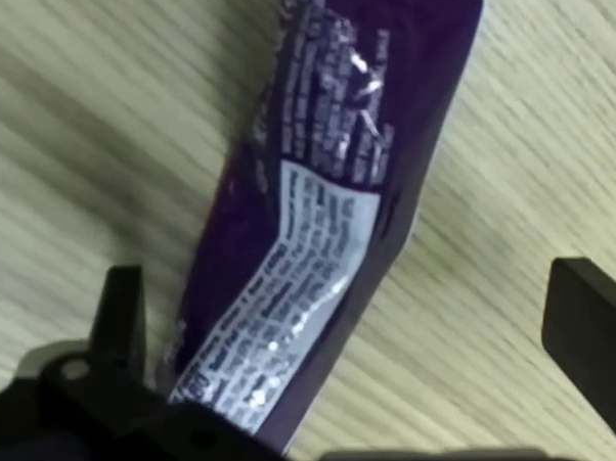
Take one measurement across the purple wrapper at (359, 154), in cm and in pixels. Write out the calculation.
Real size ≈ 3.5 cm
Edge pixels: (248, 129), (427, 170)
Size in the image = √((427 − 248)² + (170 − 129)²) = 184 px
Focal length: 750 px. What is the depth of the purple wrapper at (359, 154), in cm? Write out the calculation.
Distance = focal length × real size ÷ size in the image = 750 × 3.5 ÷ 184 = 14.3 cm
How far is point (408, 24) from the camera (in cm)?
12.9
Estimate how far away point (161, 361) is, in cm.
16.9
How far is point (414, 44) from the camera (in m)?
0.130
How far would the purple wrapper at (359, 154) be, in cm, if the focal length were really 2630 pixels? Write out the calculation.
Distance = focal length × real size ÷ size in the image = 2630 × 3.5 ÷ 184 = 50.0 cm
